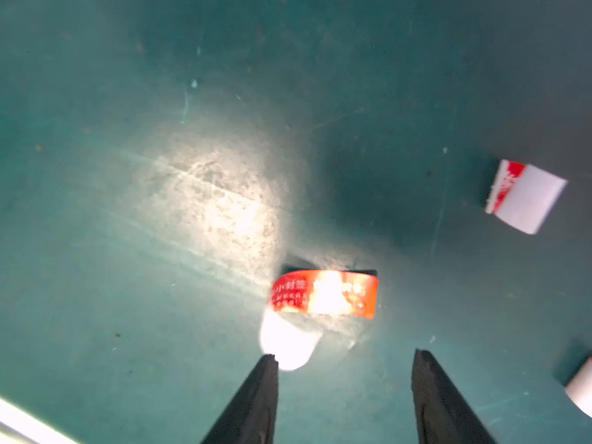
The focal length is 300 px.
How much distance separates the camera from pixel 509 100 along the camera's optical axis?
10.1 cm

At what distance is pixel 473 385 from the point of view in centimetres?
14.3

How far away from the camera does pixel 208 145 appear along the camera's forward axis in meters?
0.12

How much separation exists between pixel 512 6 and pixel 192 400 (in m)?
0.21

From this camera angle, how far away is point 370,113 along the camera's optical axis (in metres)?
0.11

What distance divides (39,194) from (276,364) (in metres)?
0.11

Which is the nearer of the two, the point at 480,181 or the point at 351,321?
the point at 480,181

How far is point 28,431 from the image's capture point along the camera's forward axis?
0.17 m

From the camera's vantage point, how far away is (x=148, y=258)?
0.450 ft

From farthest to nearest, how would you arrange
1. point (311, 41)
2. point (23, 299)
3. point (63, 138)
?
point (23, 299) → point (63, 138) → point (311, 41)

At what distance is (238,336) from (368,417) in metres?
0.08

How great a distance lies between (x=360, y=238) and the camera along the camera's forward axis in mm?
124

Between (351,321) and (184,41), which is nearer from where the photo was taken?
(184,41)

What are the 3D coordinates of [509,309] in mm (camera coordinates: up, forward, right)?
(-38, 128, 101)

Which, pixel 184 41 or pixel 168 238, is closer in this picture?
pixel 184 41

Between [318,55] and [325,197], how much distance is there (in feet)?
0.16

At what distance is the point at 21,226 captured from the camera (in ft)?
0.45

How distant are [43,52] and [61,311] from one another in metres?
0.10

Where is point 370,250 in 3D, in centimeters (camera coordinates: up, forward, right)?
(-1.1, 12.6, 3.3)

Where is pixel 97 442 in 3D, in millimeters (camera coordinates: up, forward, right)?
(-103, 173, -97)

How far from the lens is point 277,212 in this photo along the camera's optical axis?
125 millimetres

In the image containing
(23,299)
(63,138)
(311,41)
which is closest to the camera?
(311,41)

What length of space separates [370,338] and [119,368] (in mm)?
119
